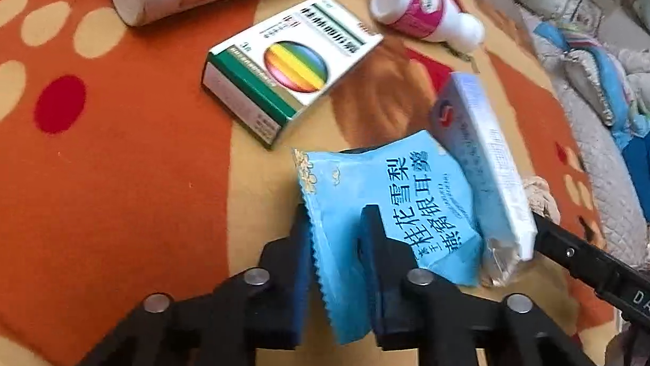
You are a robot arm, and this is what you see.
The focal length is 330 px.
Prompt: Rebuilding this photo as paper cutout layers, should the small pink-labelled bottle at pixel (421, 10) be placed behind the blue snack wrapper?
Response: yes

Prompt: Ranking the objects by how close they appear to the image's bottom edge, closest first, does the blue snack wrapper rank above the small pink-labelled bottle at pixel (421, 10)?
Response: yes

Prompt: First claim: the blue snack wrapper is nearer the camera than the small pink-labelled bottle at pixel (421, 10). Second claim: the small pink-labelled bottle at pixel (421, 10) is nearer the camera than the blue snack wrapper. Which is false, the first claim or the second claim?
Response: the second claim

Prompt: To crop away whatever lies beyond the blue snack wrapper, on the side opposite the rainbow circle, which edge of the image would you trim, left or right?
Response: right

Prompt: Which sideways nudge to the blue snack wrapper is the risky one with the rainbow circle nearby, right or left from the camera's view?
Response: left

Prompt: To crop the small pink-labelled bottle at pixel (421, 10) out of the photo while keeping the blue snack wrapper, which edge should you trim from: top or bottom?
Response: top

